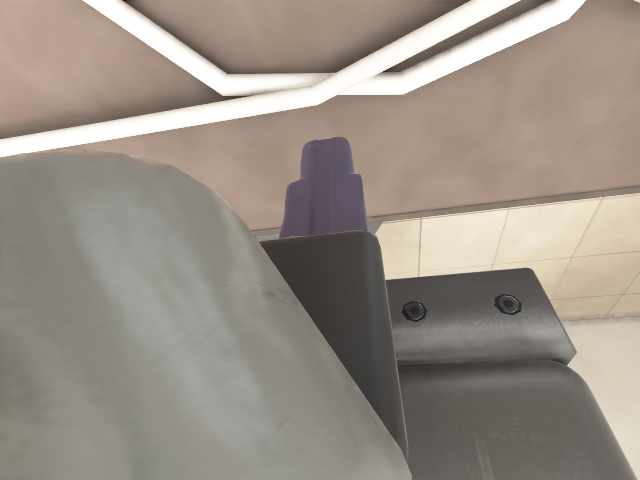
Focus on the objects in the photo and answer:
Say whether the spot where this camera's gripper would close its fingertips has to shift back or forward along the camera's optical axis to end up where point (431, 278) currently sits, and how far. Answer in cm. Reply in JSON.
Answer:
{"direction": "back", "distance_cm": 8.1}

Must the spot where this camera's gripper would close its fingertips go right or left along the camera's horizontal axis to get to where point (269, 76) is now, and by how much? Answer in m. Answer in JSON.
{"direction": "left", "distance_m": 0.041}

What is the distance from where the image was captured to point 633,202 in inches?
48.32

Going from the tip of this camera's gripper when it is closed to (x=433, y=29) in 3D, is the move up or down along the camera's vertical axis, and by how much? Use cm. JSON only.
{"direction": "up", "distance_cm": 9.6}

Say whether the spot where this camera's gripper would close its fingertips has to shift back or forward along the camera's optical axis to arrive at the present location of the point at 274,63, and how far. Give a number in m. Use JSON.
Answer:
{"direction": "forward", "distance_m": 0.095}

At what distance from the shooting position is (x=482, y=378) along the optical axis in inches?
2.23

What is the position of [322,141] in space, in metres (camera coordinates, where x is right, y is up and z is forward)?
(0.001, 0.042, 0.143)

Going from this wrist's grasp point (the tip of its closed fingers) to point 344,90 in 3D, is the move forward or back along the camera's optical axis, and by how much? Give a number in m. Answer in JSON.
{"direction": "forward", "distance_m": 0.082}

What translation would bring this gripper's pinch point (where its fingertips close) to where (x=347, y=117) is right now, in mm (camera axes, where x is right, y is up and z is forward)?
(18, 67, 123)

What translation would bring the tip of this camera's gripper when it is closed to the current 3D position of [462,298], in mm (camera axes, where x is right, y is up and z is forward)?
(24, -46, -86)

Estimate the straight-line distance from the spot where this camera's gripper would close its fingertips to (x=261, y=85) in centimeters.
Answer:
13.0

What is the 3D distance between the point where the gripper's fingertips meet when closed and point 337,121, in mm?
142

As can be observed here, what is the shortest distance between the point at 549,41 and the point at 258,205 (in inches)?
10.62

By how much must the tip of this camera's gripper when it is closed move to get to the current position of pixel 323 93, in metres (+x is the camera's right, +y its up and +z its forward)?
(-0.002, 0.068, 0.082)

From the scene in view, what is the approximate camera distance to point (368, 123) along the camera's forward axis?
0.28 meters

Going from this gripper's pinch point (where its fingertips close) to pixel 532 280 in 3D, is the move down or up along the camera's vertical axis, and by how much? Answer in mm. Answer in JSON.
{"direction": "down", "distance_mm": 42}

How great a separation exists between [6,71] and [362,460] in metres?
0.37

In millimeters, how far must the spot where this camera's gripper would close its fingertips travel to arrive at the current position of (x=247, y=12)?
149

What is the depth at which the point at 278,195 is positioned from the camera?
337mm

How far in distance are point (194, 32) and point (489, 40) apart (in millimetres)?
201
